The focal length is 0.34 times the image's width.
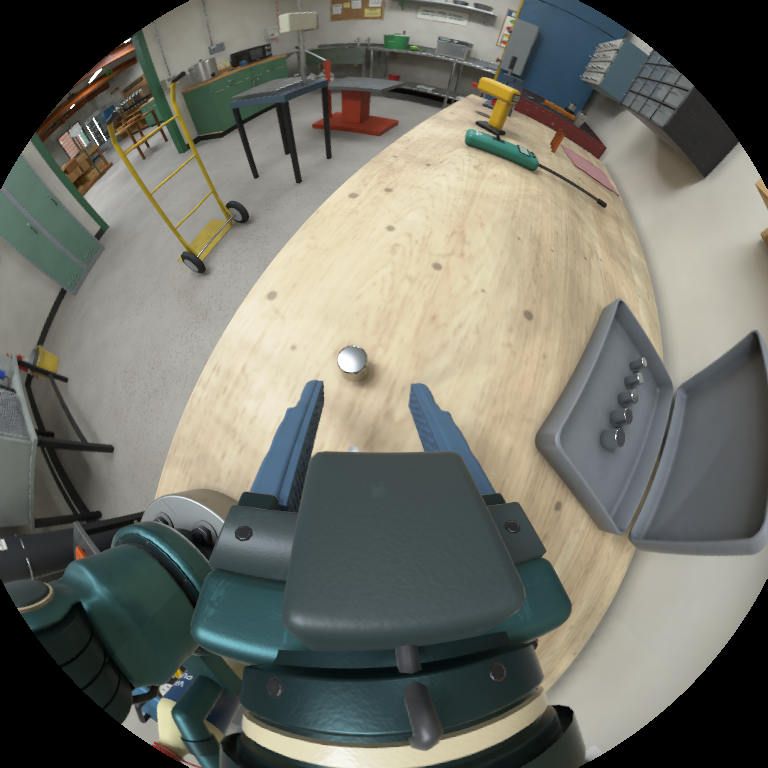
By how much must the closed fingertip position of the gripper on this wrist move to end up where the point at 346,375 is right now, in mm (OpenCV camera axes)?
(-20, -13, 46)

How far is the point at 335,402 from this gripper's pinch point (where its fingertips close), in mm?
70

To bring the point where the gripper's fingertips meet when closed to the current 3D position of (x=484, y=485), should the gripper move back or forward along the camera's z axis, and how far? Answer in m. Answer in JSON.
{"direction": "back", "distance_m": 0.085}

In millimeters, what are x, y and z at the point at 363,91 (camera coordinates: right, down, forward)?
(-197, -2810, 1327)

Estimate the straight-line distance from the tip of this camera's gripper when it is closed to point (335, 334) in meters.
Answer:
0.10

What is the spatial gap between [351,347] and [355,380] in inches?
1.24

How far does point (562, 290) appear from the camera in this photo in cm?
28.4

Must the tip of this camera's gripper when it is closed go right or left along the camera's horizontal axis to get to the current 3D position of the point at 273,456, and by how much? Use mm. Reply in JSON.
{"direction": "left", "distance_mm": 31}

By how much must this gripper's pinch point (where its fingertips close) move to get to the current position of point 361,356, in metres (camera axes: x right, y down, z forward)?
(-0.007, -0.029, 0.043)

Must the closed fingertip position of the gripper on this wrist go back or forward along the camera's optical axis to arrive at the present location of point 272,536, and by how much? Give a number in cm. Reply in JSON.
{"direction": "back", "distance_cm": 11.9}

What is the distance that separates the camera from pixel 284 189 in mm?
1441

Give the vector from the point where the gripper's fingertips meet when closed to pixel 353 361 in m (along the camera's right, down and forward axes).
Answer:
(-0.014, -0.024, 0.041)

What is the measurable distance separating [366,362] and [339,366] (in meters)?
0.02

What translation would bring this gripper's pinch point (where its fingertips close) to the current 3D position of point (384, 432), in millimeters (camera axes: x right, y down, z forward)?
(11, 37, 58)

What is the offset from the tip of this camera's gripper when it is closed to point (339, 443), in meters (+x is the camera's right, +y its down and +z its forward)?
(-0.028, 0.046, 0.053)

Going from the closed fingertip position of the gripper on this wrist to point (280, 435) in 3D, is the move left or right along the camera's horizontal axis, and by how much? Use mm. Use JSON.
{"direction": "left", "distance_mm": 33}

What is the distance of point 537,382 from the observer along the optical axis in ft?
0.82

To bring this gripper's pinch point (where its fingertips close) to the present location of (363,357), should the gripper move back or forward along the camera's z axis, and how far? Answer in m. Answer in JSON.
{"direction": "forward", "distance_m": 0.043}

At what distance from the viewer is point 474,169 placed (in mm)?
339

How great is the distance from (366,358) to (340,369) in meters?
0.02
